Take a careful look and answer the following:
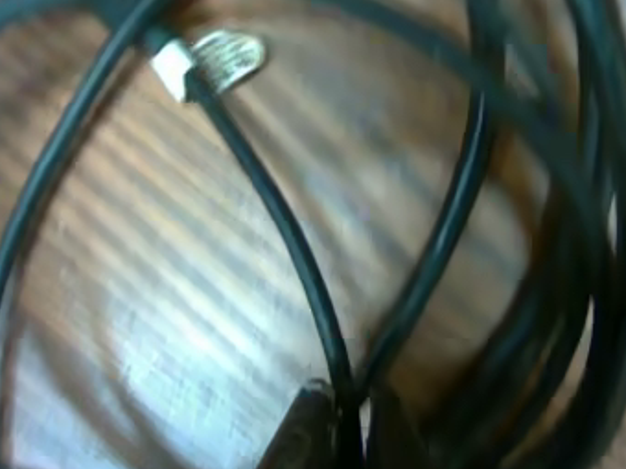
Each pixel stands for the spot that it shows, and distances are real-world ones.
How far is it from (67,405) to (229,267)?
45mm

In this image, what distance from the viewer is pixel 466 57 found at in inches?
3.62

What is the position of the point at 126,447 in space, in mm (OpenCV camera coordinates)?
(-37, 42, 124)

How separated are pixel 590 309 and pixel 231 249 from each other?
65 millimetres

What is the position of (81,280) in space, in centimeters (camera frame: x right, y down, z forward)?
(-4.4, 0.9, 12.1)

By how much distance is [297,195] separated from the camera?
10.9cm

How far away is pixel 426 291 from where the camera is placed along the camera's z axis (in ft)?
0.35

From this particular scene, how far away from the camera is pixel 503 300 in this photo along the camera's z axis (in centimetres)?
10.4

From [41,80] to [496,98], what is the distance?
0.08m

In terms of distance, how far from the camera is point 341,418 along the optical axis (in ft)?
0.29

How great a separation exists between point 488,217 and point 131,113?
68 millimetres

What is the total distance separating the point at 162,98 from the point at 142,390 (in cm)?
5.7

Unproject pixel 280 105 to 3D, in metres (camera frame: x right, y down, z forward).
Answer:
(-0.006, -0.023, 0.107)

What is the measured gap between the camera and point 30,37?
11.5 cm

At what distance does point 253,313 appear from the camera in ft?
0.38

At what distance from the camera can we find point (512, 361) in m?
0.10

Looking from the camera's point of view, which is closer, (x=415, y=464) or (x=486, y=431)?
(x=415, y=464)

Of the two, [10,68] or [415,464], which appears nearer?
[415,464]

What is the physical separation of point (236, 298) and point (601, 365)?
6.5cm

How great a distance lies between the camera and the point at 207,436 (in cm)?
12.0
